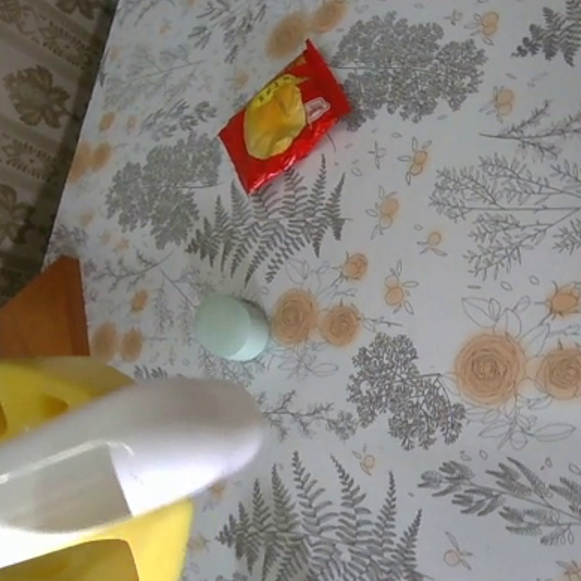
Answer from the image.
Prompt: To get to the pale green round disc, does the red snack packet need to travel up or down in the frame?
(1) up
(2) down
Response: (2) down

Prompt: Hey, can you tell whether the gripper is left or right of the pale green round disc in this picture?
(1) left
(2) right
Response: (2) right

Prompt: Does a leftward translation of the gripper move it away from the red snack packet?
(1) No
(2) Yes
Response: (1) No

